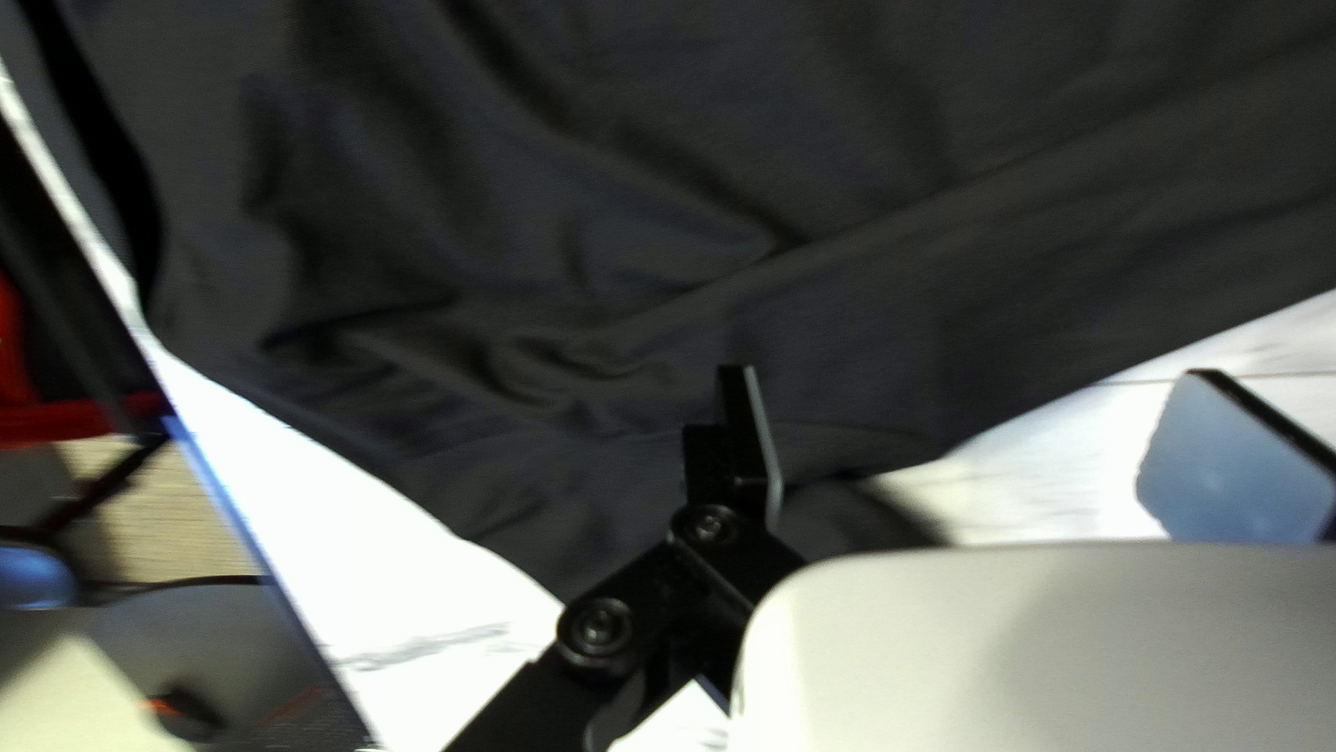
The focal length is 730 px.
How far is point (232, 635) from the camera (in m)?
0.843
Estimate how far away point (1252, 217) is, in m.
0.200
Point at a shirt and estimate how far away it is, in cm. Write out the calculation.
Pixel: (625, 209)
Edges: (149, 300), (1297, 300)
Size in the image = 1297 - 149 = 1148 px
Physical size ~ 37.5 cm
Distance from the camera = focal length * physical size / size in the image = 730 * 37.5 / 1148 = 23.8 cm
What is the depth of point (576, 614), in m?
0.096
